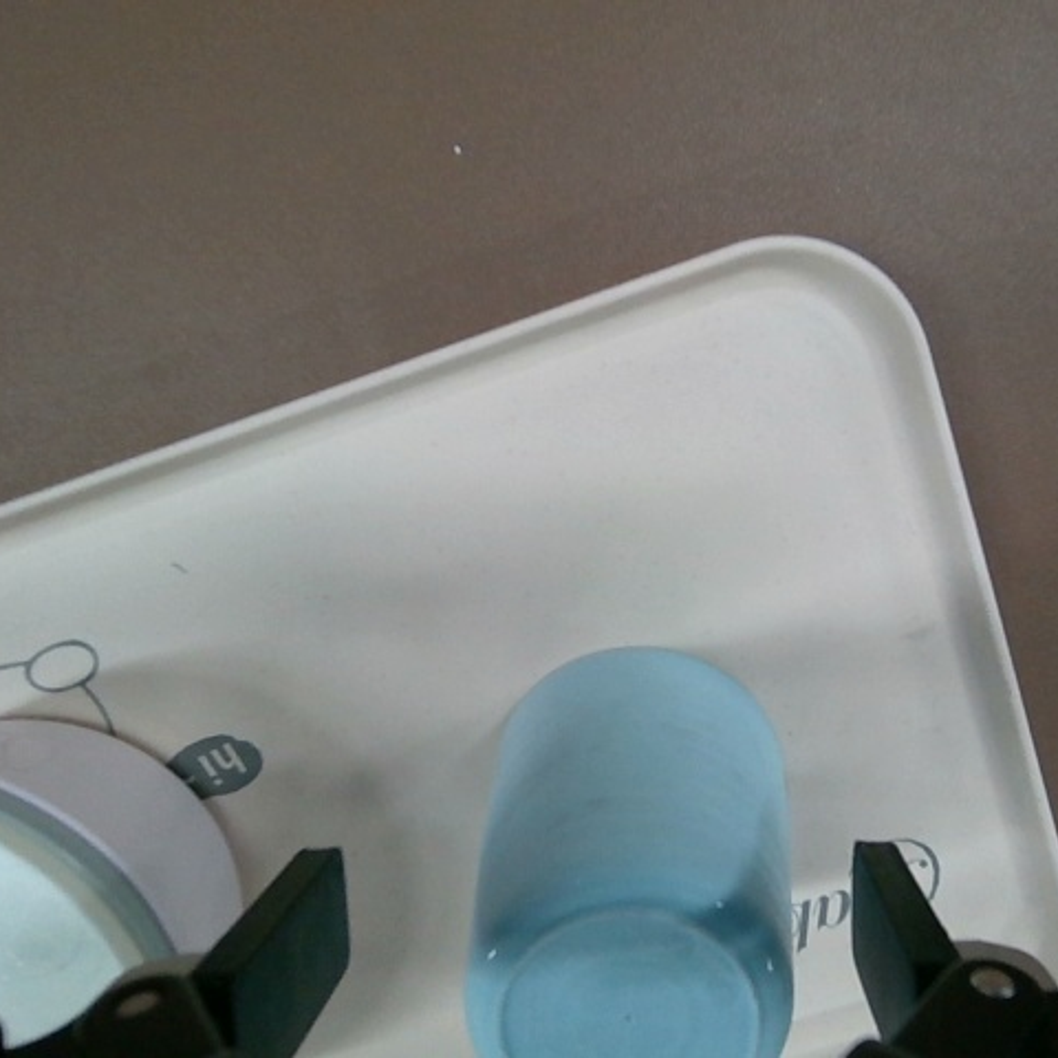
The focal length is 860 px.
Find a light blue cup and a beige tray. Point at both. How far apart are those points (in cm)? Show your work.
Light blue cup: at (633, 847), depth ≈ 14.1 cm
Beige tray: at (783, 441), depth ≈ 20.3 cm
Difference across the image ≈ 8.2 cm
Depth difference = 20.3 - 14.1 = 6.2 cm
Total distance = √(difference across the image² + depth difference²) = √(8.2² + 6.2²) = 10.3 cm
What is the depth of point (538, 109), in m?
0.19
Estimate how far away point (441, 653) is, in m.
0.21
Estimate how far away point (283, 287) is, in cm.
19.6
